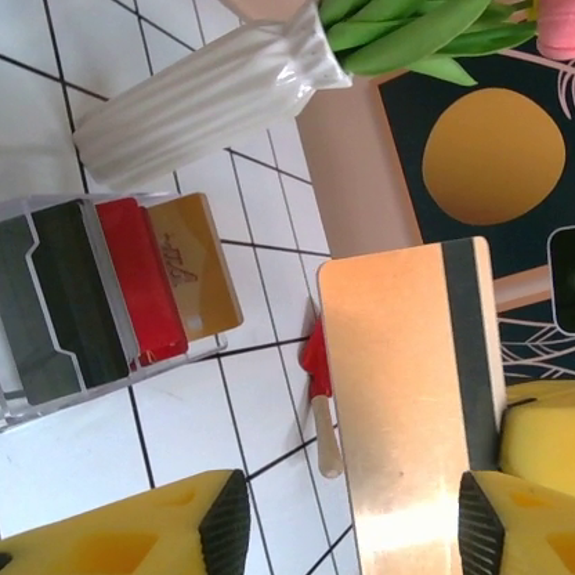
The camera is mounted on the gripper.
1. Which direction, left or right from the camera's perspective, does the red credit card at [132, 241] travel if someone pushes it directly toward the red toy shovel at [313, 361]?
right
2. Under the rule 'ignore the red toy shovel at [313, 361] unless it is the farther of it and the red credit card at [132, 241] from the lens', is the red toy shovel at [313, 361] ignored?
no
3. Pulled directly away from the camera, would the red toy shovel at [313, 361] lead the way ahead of the red credit card at [132, 241]?
yes
4. If a sheet were pulled sideways across the picture so it covered the red credit card at [132, 241] before the red toy shovel at [313, 361], which side would it come from, right or left?
left
